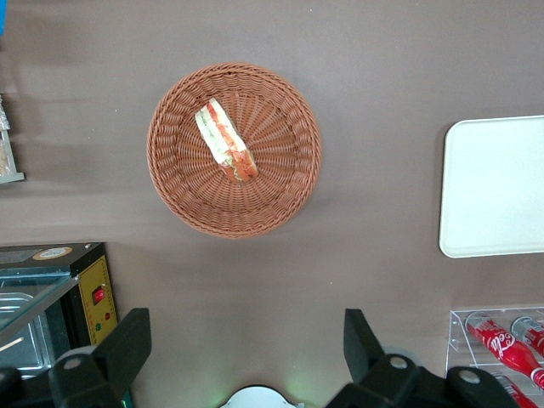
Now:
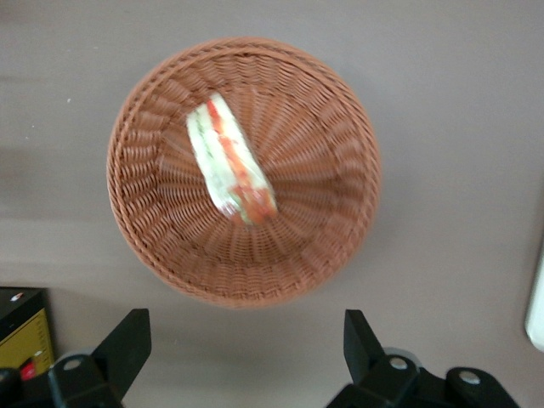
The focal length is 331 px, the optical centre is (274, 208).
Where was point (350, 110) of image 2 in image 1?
[297, 102]
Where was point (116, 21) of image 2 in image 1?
[145, 57]
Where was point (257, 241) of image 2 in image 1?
[247, 196]
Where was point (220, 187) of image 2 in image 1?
[219, 152]
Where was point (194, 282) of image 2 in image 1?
[206, 223]
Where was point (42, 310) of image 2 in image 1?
[103, 256]
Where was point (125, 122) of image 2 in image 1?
[157, 120]
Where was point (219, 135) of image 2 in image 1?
[216, 123]
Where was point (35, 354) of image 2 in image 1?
[102, 285]
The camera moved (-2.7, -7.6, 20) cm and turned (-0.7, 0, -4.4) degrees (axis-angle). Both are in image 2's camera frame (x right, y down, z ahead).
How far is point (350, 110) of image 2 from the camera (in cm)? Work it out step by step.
In image 1: (297, 102)
Lens distortion: small
Without the rotation = (297, 102) rotated by (0.7, 0, 4.4) degrees = (305, 100)
Disparity in x = 305 - 350 = -45 px
Pixels from centre = 305 - 274 = 31 px
Depth = (focal length * move right - pixels from centre * move ahead) / disparity = (331 * (-2.7) - 31 * 20) / (-45) = (-893.7 - 620) / (-45) = -1513.7 / (-45) = 33.6 cm
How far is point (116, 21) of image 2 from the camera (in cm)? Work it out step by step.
In image 1: (145, 57)
Lens distortion: small
Without the rotation = (145, 57) rotated by (0.7, 0, 4.4) degrees = (156, 43)
Disparity in x = 156 - 116 = 40 px
Pixels from centre = 156 - 274 = -118 px
Depth = (focal length * move right - pixels from centre * move ahead) / disparity = (331 * (-2.7) - (-118) * 20) / 40 = (-893.7 - (-2360)) / 40 = 1466.3 / 40 = 36.7 cm
